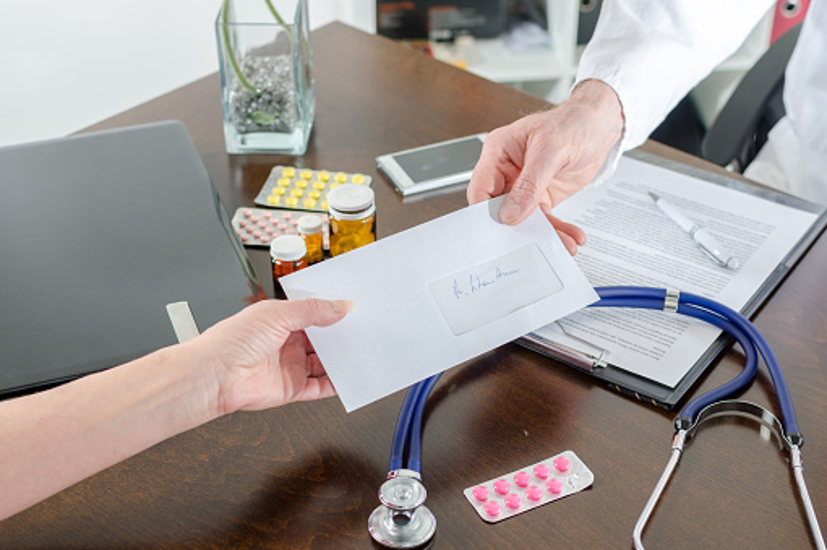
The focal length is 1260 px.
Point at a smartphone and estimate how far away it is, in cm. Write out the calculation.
Pixel: (432, 164)
Edge pixels: (386, 176), (480, 153)
Apparent size = sqrt((480 - 386)^2 + (176 - 153)^2) = 97 px
Actual size ≈ 10.3 cm
Depth = focal length * actual size / apparent size = 1260 * 10.3 / 97 = 133.8 cm
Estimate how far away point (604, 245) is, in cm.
121.3
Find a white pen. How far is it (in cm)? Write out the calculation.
Pixel: (698, 234)
Edge pixels: (649, 192), (737, 270)
Apparent size = sqrt((737 - 649)^2 + (270 - 192)^2) = 118 px
Actual size ≈ 11.3 cm
Depth = focal length * actual size / apparent size = 1260 * 11.3 / 118 = 120.7 cm
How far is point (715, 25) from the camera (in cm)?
132.8
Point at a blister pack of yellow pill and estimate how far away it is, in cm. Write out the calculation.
Pixel: (304, 187)
Edge pixels: (258, 193), (370, 179)
Apparent size = sqrt((370 - 258)^2 + (193 - 179)^2) = 113 px
Actual size ≈ 11.7 cm
Depth = focal length * actual size / apparent size = 1260 * 11.7 / 113 = 130.5 cm
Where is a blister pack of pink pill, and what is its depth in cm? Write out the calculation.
Pixel: (529, 487)
Edge pixels: (472, 505), (589, 469)
Apparent size = sqrt((589 - 472)^2 + (505 - 469)^2) = 122 px
Actual size ≈ 9.6 cm
Depth = focal length * actual size / apparent size = 1260 * 9.6 / 122 = 99.1 cm
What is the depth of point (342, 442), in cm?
102.2
